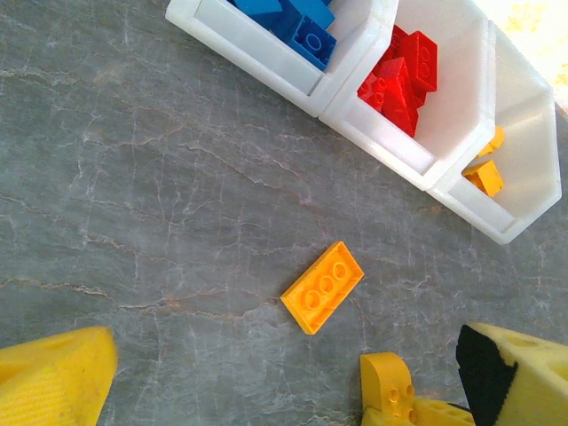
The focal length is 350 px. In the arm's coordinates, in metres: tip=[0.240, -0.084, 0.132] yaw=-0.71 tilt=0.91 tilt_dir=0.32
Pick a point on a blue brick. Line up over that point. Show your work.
Blue brick: pixel (311, 40)
Spot straight below the gripper: (164, 331)
Gap right in the picture: about 0.076 m
Gap up in the picture: about 0.201 m
Picture right, in the arm's axes = (cos(yaw), sin(yaw)) = (cos(-0.71), sin(-0.71)) = (0.758, -0.652)
Picture up, in the arm's axes = (-sin(yaw), cos(yaw)) = (0.652, 0.758)
Move = gap right * picture right + gap up * picture up = 0.076 * (0.758, -0.652) + 0.201 * (0.652, 0.758) = (0.189, 0.103) m
Target = tip + move = (0.240, -0.084) + (0.189, 0.103) = (0.429, 0.019) m
Length of the move = sqrt(0.189^2 + 0.103^2) = 0.215 m
Lined up before moving (within 0.02 m)? 0.215 >= 0.02, so no
